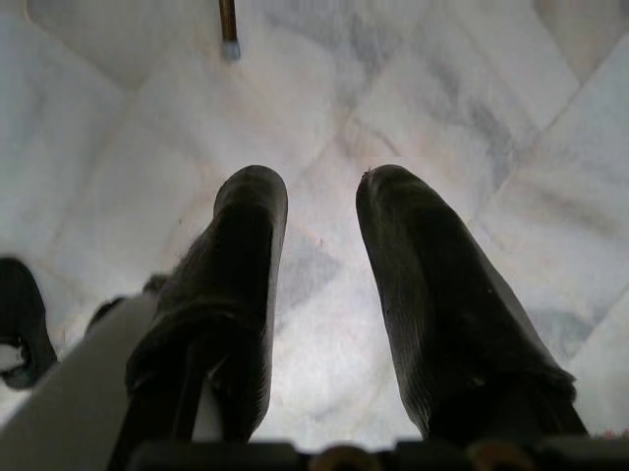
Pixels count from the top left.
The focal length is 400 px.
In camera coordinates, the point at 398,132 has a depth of 67.2 centimetres.
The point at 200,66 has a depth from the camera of 61.8 centimetres.
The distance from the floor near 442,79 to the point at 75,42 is 58.1 centimetres.
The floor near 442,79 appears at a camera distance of 67.9 centimetres.
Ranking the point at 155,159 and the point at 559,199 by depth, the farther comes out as the point at 559,199.
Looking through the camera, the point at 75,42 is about 59.4 centimetres away.
